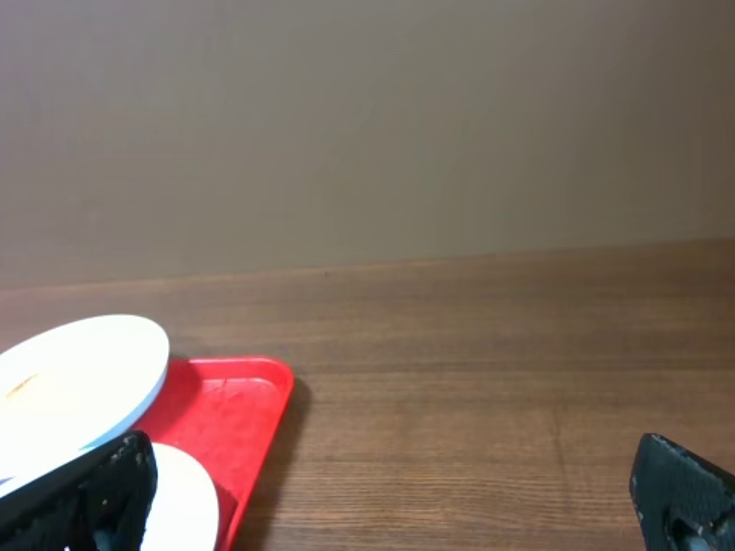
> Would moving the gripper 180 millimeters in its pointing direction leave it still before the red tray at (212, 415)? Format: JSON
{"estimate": true}
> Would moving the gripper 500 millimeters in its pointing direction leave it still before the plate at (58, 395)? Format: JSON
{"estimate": false}
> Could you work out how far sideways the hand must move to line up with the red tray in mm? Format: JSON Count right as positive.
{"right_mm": -145}
